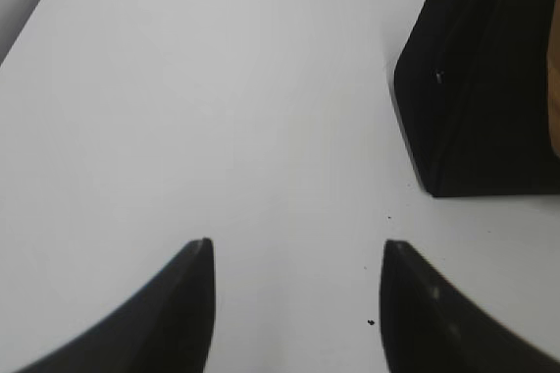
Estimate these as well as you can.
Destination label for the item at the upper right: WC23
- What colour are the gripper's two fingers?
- The gripper's fingers are black.
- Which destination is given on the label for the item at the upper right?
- The destination given is WC23.
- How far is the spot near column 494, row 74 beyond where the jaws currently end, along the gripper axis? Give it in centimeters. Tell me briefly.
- 25 centimetres forward.
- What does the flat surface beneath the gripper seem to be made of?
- It seems to be made of a smooth, hard material with a painted or laminated finish.
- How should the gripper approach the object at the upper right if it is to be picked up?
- The gripper should move towards it slowly and close gently on an exposed edge, as only part of the object is in view.
